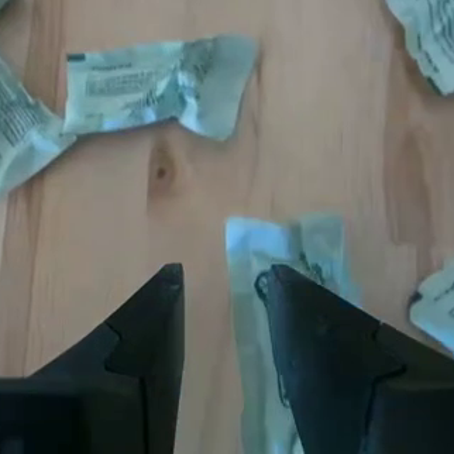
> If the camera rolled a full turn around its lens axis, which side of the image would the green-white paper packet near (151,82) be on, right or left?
left
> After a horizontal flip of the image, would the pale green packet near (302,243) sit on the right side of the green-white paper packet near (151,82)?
no
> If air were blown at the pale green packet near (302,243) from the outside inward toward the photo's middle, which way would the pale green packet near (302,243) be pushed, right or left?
left
